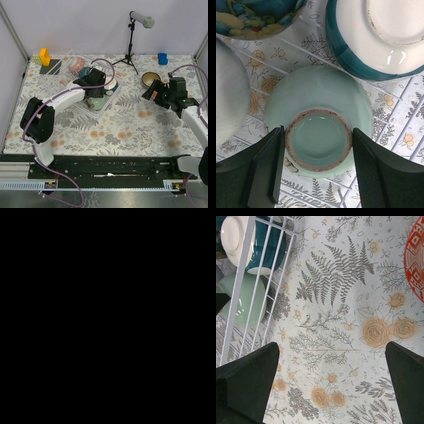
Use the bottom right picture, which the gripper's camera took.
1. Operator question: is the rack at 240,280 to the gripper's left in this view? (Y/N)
Y
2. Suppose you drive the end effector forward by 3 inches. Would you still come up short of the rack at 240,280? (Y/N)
Y
